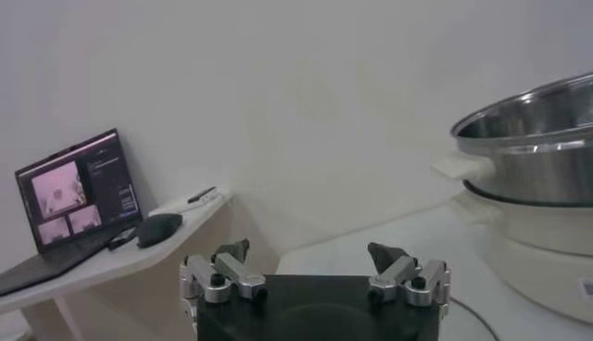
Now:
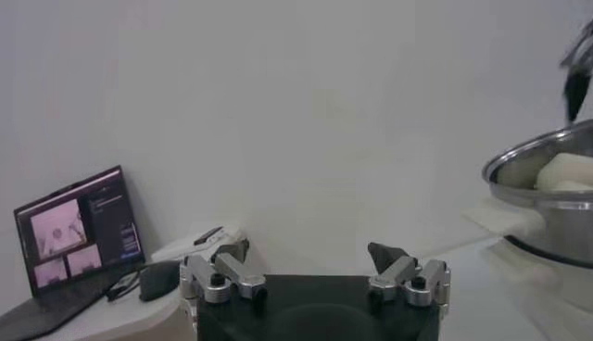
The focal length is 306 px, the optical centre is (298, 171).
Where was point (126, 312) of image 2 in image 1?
[125, 257]
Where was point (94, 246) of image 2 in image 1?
[94, 205]
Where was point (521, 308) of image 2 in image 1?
[483, 254]
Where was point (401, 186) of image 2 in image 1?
[385, 149]
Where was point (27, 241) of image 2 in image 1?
[29, 201]
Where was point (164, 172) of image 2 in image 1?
[158, 135]
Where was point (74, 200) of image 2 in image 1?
[73, 162]
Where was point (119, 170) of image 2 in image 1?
[116, 133]
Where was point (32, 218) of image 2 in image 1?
[33, 179]
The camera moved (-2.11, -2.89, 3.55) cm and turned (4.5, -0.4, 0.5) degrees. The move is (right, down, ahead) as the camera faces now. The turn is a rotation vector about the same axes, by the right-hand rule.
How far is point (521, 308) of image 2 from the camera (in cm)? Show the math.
Match in image 1: (483, 254)
Lens distortion: small
With the camera's turn undone = (483, 254) rotated by (-4.5, 0.4, -0.5) degrees = (491, 279)
Disparity in x = 491 - 521 = -30 px
Pixels from centre = 491 - 298 = 193 px
Depth = (focal length * move right - pixels from centre * move ahead) / disparity = (306 * (-2.11) - 193 * 3.55) / (-30) = (-645.66 - 685.15) / (-30) = -1330.81 / (-30) = 44.4 cm
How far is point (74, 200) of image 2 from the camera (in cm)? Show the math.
Match in image 1: (73, 162)
Lens distortion: small
With the camera's turn undone = (73, 162) rotated by (-4.5, 0.4, -0.5) degrees = (76, 188)
Disparity in y = 188 - 200 = -12 px
Pixels from centre = 188 - 171 = 17 px
Depth = (focal length * move down - pixels from centre * move ahead) / disparity = (306 * (-2.89) - 17 * 3.55) / (-12) = (-884.34 - 60.35) / (-12) = -944.69 / (-12) = 78.7 cm
